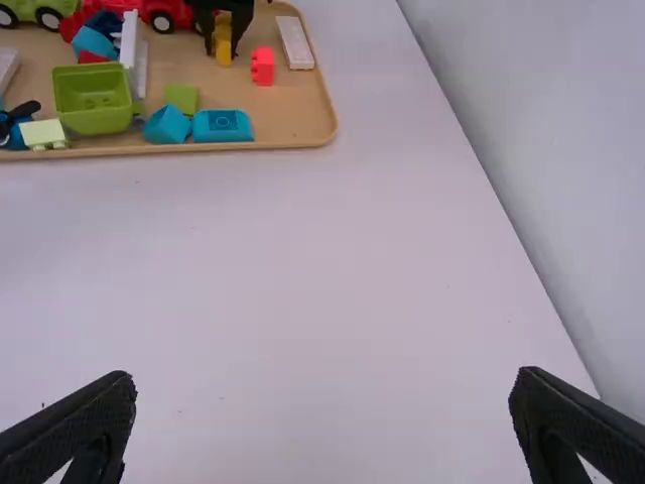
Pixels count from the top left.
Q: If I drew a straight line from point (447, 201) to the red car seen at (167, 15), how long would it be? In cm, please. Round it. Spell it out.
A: forty-one centimetres
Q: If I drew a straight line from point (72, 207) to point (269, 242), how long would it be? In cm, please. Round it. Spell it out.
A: eighteen centimetres
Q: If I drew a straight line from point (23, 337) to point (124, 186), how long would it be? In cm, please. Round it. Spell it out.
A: sixteen centimetres
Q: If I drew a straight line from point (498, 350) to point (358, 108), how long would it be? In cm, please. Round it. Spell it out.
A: thirty-two centimetres
